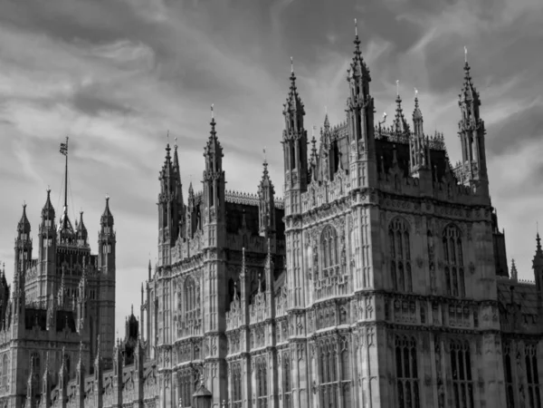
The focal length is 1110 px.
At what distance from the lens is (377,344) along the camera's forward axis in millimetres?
62125

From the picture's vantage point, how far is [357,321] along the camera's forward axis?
63.6 metres

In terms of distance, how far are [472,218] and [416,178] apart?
4570 millimetres

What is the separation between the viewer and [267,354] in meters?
72.9

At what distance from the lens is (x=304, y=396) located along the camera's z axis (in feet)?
221

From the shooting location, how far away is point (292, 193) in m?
70.5

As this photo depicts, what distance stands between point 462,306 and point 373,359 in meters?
7.39

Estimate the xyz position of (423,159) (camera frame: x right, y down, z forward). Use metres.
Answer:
(9.23, -2.71, 67.12)

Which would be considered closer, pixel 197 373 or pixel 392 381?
pixel 392 381

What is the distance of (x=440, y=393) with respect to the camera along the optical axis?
63844mm

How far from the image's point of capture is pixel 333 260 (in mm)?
66500

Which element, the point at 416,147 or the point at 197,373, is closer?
the point at 416,147

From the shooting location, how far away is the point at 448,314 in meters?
65.4

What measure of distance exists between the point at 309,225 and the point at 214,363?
14.4m

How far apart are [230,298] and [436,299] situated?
1908 cm

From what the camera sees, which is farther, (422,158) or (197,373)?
(197,373)

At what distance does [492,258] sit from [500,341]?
5036 mm

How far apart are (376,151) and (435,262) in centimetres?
756

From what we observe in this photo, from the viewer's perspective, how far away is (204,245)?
7988cm

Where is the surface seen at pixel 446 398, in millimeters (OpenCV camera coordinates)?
(10074, 11167, 63781)

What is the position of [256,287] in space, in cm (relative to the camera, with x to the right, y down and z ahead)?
(-106, 592, 7838)
